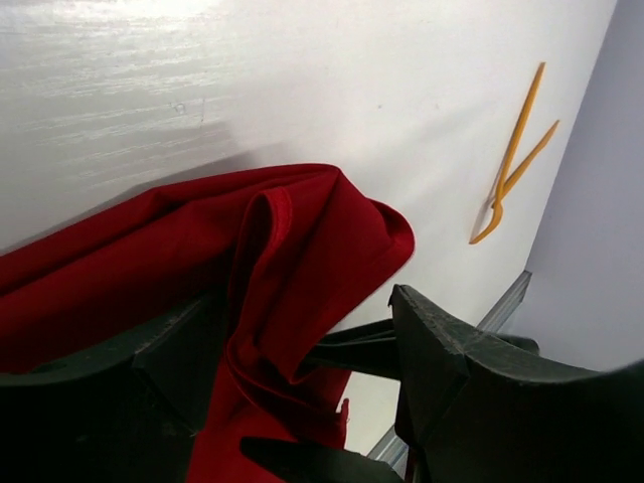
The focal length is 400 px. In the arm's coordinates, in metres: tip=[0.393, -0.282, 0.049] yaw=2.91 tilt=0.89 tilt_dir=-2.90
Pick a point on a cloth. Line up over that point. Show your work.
Cloth: pixel (298, 247)
Where the gripper would land: (300, 284)
Offset right in the picture ≈ 0.005 m
Offset up in the picture ≈ 0.013 m
Picture right, in the arm's axes = (cos(yaw), sin(yaw)) = (cos(2.91), sin(2.91)) = (-0.973, 0.230)
Picture up, in the arm's axes = (-sin(yaw), cos(yaw)) = (-0.230, -0.973)
Move = offset right * picture right + offset up * picture up = 0.005 * (-0.973, 0.230) + 0.013 * (-0.230, -0.973) = (-0.008, -0.011) m
New position = tip + move = (0.393, -0.282) + (-0.008, -0.011) = (0.385, -0.293) m
Length of the move = sqrt((-0.008)^2 + (-0.011)^2) = 0.014 m
Lined up to begin with (within 0.02 m)? 0.014 < 0.02, so yes
